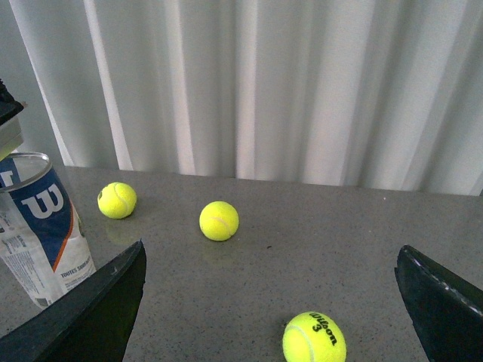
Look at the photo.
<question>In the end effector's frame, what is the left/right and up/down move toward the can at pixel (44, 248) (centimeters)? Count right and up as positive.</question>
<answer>-19.4, -12.2</answer>
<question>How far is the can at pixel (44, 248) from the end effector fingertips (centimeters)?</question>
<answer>26.6</answer>
